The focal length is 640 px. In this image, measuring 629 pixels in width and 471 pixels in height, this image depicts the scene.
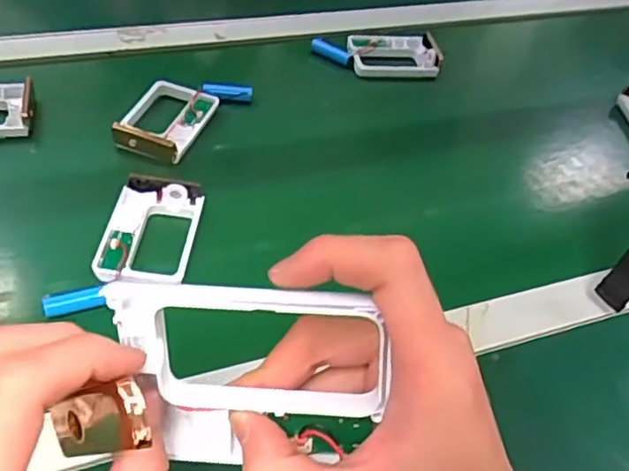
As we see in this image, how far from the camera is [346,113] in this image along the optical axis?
0.69 meters

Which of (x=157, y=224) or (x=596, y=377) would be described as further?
(x=157, y=224)

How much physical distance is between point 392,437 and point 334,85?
576 millimetres

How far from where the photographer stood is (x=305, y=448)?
0.709 feet

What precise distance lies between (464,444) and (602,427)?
0.30 metres

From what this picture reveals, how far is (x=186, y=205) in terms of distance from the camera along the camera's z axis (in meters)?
0.53

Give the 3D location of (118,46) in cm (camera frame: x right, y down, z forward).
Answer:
(-21.4, -20.7, 69.4)

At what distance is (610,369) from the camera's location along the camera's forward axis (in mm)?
464

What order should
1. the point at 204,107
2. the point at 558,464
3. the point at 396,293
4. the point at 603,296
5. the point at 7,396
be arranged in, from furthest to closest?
the point at 204,107 > the point at 603,296 > the point at 558,464 > the point at 396,293 > the point at 7,396

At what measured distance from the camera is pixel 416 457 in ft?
0.62

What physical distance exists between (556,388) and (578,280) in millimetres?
101

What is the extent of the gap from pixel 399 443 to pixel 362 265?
0.06m

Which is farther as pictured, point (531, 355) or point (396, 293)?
point (531, 355)

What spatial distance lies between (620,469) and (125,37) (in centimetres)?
62.8

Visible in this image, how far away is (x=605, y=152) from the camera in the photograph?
2.262ft

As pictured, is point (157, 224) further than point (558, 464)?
Yes

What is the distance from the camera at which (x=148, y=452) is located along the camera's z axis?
202 mm

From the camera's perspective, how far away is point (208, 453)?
0.737 feet

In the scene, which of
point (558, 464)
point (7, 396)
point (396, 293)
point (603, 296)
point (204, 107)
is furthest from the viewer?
point (204, 107)

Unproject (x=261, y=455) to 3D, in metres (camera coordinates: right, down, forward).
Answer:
(-0.017, 0.069, 0.198)

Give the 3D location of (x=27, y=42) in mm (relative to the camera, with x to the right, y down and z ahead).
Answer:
(-308, -208, 684)

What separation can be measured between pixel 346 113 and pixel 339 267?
0.52 metres

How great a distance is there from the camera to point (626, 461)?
420 mm
